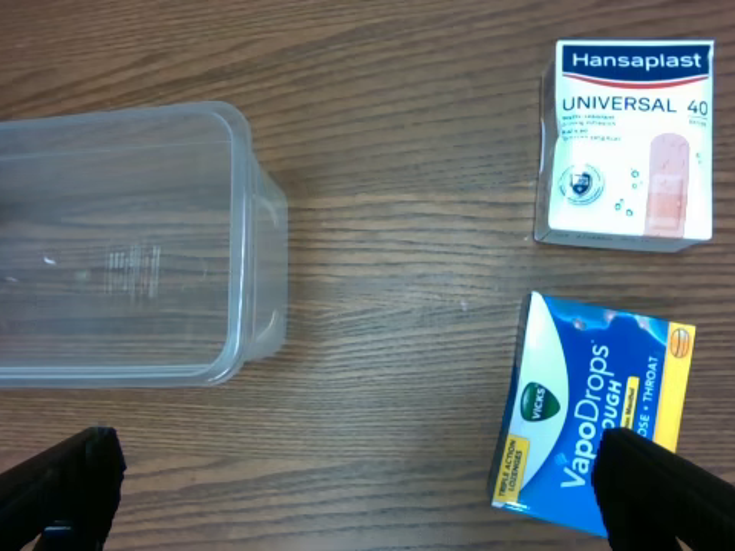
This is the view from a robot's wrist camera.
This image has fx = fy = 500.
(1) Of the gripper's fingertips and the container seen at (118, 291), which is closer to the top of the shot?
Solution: The container seen at (118, 291) is nearer the top of the shot than the gripper's fingertips.
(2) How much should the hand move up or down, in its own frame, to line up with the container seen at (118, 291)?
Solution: Shift 0.081 metres down.
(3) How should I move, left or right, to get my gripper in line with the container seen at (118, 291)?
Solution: For the container seen at (118, 291), it's left.
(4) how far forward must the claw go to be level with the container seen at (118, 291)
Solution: Estimated 0.231 metres.
